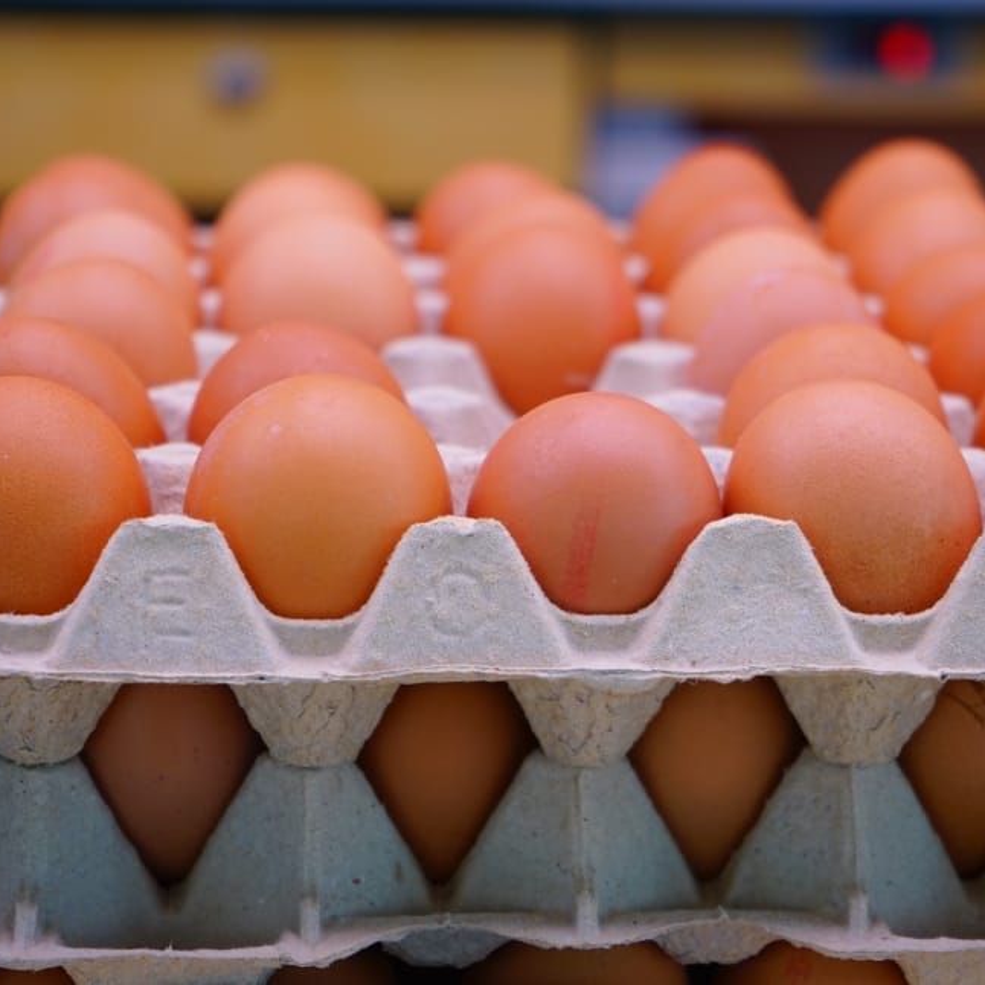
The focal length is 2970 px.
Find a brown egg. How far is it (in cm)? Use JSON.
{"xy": [862, 490], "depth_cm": 51.5}
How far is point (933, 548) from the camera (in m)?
0.517
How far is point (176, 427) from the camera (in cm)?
59.9
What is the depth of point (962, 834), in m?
0.540
